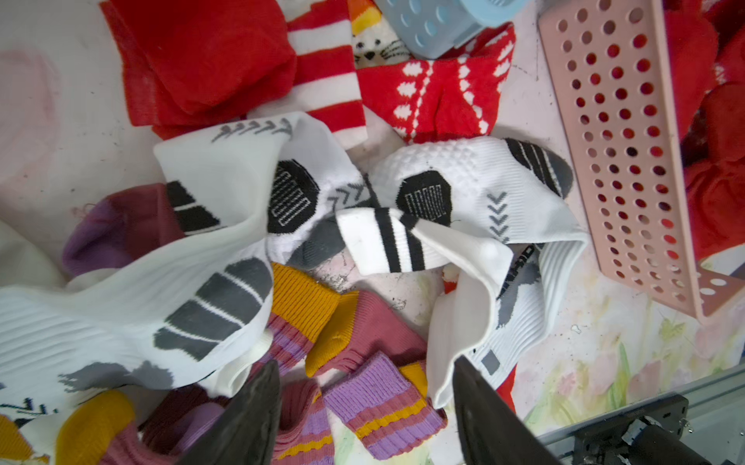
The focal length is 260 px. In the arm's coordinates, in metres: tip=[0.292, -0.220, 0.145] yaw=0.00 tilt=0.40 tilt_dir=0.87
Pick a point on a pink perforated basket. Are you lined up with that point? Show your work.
Pink perforated basket: at (617, 141)
Where the gripper would land: (326, 264)
Offset right in the image ≈ 0.231 m
Offset up in the image ≈ 0.093 m
Image right, in the arm's axes = (cos(yaw), sin(yaw)) = (cos(0.00), sin(0.00)) = (1.000, 0.000)
Image up, in the arm's axes = (-sin(yaw), cos(yaw)) = (0.000, 1.000)
Move = offset right × image right + offset up × image up = 0.231 × (1.000, 0.000) + 0.093 × (0.000, 1.000) = (0.231, 0.093) m
Target = tip + move = (0.292, -0.220) + (0.231, 0.093) = (0.523, -0.127) m
Length of the move = √(0.231² + 0.093²) = 0.249 m
Lined up (within 0.02 m)? 0.249 ≥ 0.02, so no
